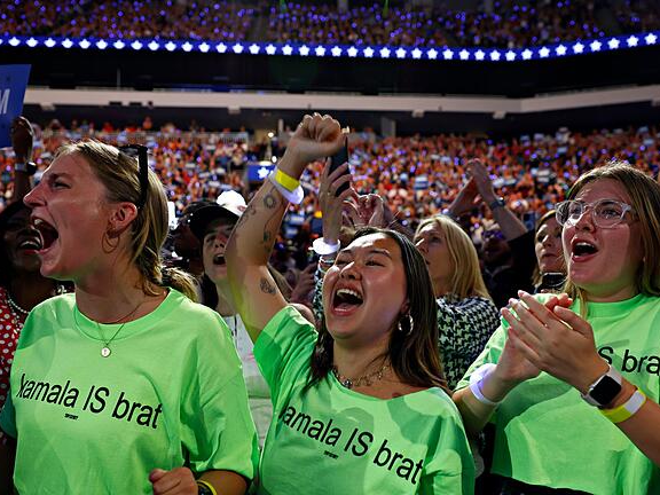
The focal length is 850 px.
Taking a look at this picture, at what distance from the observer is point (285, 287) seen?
399cm

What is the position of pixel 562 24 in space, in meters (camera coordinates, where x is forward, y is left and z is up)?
(29.86, -8.24, 7.91)

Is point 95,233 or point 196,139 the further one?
point 196,139

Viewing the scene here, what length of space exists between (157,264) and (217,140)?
25086 mm

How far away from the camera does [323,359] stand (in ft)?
7.25

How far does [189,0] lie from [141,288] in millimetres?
30747

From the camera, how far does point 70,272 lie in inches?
79.4

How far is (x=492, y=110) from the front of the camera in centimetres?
2913

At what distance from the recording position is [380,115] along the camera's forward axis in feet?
95.3

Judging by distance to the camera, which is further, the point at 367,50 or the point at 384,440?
the point at 367,50

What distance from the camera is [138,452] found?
1.91 meters

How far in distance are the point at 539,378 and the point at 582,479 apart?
0.26 meters

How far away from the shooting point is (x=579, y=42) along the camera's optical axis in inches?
1110

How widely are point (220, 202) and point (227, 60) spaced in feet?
84.0

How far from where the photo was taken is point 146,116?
2843 cm

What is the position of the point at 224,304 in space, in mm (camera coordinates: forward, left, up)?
(3591, 447, -239)

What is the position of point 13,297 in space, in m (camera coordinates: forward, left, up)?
(2.89, 1.07, -0.17)

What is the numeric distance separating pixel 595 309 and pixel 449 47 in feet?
94.0

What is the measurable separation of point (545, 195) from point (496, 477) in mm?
20861

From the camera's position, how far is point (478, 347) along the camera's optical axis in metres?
3.25

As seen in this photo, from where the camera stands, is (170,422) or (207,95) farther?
(207,95)
